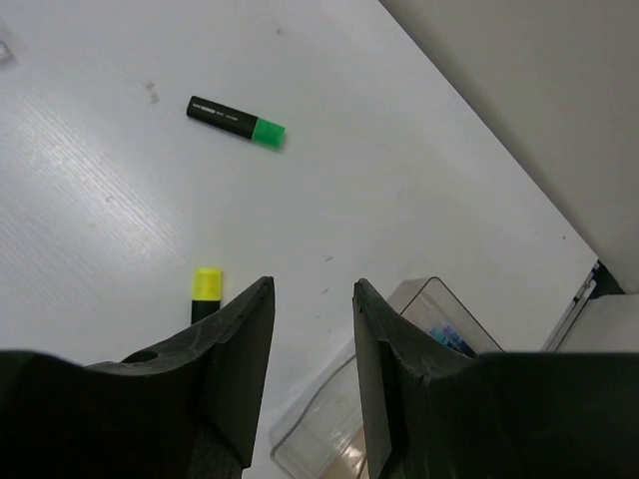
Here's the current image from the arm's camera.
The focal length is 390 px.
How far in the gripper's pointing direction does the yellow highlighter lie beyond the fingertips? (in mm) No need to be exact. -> 136mm.
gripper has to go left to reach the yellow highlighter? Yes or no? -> Yes.
